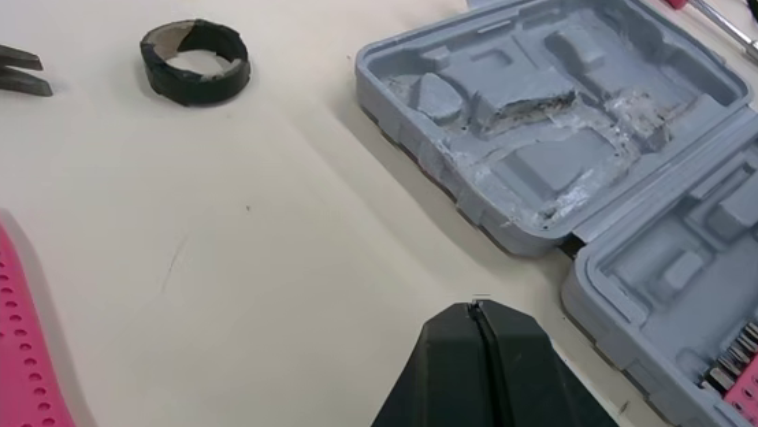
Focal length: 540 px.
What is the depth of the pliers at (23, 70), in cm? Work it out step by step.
True span ≈ 1.6 cm
Opposite edges: (20, 92), (27, 52)
Span in the image = sqrt((27 - 20)^2 + (92 - 52)^2) = 41 px
Distance from the camera = focal length * true span / span in the image = 540 * 1.6 / 41 = 21.1 cm
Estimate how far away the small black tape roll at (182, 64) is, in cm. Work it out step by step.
True span ≈ 4.1 cm
Opposite edges: (146, 72), (247, 52)
Span in the image = sqrt((247 - 146)^2 + (72 - 52)^2) = 103 px
Distance from the camera = focal length * true span / span in the image = 540 * 4.1 / 103 = 21.5 cm
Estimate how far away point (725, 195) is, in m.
0.246
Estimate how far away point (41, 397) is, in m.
0.137
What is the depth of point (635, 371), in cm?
18.4
